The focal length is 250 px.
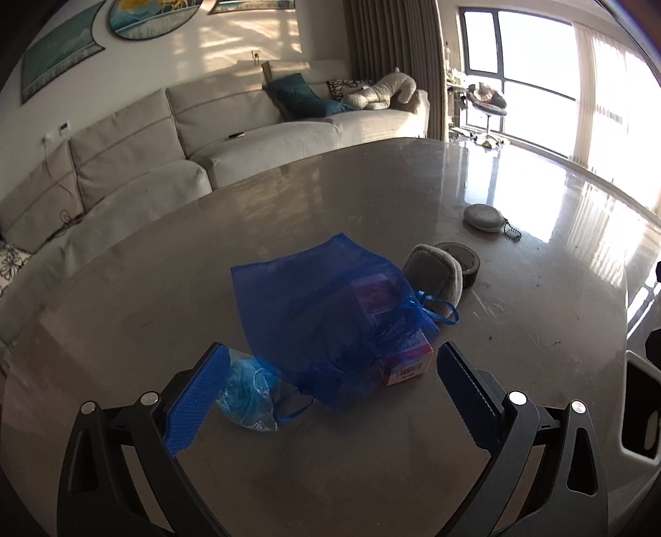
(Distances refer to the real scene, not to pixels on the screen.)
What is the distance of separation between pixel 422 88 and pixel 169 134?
6.373 ft

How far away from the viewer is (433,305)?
0.567 feet

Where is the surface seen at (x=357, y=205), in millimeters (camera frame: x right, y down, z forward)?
(38, -103, 351)

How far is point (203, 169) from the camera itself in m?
0.94

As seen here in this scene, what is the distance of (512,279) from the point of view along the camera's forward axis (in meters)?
0.21

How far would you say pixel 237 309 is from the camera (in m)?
0.22

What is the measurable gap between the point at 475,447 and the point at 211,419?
17.4 cm

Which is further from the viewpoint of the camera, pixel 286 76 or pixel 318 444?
pixel 286 76

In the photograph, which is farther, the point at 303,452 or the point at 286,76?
the point at 286,76

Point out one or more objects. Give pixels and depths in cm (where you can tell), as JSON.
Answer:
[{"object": "glossy grey desk", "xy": [536, 331], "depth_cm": 16.1}, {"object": "sheer blue drawstring bag", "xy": [314, 305]}]

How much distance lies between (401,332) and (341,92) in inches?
80.26

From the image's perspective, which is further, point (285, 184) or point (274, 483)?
point (285, 184)

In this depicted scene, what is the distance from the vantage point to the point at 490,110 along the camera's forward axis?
2117 mm

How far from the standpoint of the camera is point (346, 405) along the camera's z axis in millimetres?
147

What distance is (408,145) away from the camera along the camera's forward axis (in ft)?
2.04

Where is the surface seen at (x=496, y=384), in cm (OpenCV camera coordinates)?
(6.0, 3.9, 7.2)

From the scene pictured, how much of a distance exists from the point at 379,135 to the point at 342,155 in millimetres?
1061

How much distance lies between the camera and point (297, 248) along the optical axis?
282 millimetres
